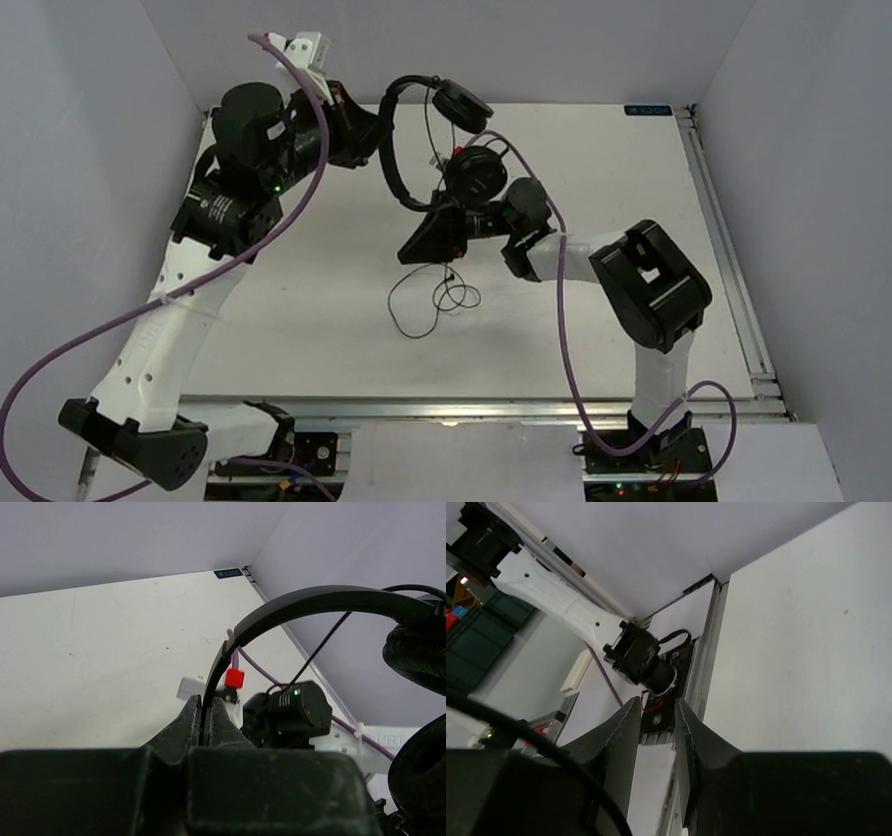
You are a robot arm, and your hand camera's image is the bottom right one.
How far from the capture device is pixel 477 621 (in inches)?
68.22

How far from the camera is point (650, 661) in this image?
1.514 feet

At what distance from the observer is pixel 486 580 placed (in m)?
0.39

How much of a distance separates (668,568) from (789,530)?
0.28 meters

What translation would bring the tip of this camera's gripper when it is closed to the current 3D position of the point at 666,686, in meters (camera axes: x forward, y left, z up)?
(0.350, -0.001, -0.008)

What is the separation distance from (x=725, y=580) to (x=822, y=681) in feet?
1.45

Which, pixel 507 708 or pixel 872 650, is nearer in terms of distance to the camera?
pixel 872 650

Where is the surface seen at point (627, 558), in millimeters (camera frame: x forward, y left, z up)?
(693, 106, 292)

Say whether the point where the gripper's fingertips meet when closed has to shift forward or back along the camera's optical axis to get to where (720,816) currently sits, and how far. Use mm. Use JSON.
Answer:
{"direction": "back", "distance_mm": 97}

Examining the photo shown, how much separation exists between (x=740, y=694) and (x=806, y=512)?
1.290 feet

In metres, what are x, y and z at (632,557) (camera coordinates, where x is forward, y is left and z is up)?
(0.688, 0.093, 0.292)

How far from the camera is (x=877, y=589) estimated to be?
0.33 meters

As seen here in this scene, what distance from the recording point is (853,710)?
27.2 centimetres

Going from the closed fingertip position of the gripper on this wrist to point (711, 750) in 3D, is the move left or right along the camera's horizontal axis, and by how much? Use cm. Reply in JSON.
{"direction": "right", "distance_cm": 1.8}

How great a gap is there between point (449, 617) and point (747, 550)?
1.82 m

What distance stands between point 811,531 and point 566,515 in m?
0.53

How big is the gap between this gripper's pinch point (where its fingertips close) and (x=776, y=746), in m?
0.21

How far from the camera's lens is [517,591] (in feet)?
1.29

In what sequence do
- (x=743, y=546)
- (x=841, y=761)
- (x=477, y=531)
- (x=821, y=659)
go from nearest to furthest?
1. (x=841, y=761)
2. (x=821, y=659)
3. (x=477, y=531)
4. (x=743, y=546)

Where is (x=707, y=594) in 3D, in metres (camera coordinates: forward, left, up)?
(0.644, -0.091, 0.187)

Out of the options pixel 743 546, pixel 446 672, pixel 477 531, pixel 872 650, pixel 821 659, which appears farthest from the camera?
pixel 446 672

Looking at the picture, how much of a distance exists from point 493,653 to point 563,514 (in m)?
1.44

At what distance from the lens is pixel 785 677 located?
35.4cm

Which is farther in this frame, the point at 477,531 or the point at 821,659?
the point at 477,531

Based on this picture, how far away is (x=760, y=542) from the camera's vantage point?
58.3cm

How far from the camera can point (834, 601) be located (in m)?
0.37
